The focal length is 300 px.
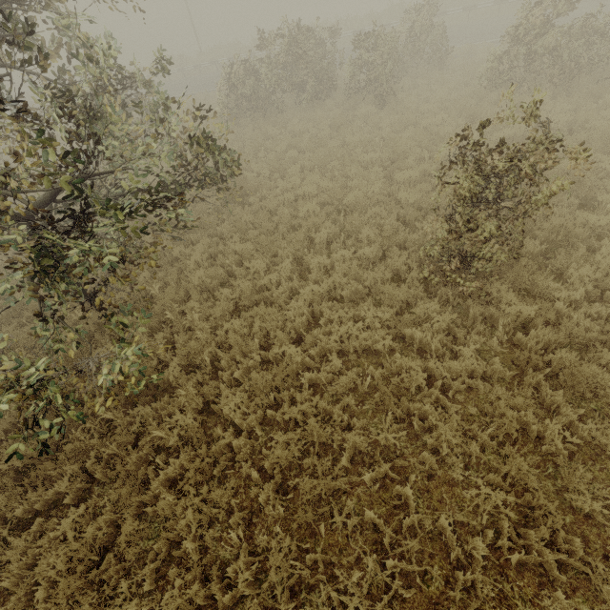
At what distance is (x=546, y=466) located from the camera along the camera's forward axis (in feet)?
13.3

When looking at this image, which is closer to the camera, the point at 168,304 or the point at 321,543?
the point at 321,543

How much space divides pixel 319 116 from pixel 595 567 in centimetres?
1613

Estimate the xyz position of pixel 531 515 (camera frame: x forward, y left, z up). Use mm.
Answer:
(3695, -2743, -2546)

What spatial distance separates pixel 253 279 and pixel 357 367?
371 centimetres

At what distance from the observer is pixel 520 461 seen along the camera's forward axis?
12.4ft

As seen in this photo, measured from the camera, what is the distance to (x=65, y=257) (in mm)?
3736

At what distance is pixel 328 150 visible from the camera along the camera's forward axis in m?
11.7

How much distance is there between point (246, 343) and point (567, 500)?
5.30 meters

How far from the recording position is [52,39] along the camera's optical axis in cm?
693

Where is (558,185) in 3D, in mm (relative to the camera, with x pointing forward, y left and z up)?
(3891, -3228, 1526)

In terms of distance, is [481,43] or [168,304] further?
[481,43]

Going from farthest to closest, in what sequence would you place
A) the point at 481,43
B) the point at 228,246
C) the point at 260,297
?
the point at 481,43 > the point at 228,246 > the point at 260,297

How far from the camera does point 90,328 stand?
7.11 meters

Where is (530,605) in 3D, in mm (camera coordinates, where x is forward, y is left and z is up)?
(3264, -2412, -3218)

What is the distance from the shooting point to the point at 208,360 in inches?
233

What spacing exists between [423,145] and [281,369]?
9244 millimetres

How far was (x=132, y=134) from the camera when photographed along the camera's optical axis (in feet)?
47.1

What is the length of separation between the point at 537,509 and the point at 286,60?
17873 mm

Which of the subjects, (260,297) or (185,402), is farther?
(260,297)

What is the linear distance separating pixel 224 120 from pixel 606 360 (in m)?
18.2

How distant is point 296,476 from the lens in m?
4.56

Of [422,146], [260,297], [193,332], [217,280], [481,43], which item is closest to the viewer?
[193,332]
